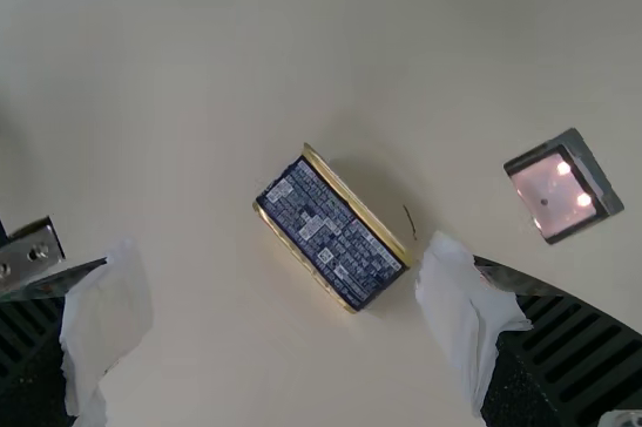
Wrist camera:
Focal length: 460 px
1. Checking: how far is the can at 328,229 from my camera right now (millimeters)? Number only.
273
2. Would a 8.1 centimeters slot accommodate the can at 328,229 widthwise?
Yes.
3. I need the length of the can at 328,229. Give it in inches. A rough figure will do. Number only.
4
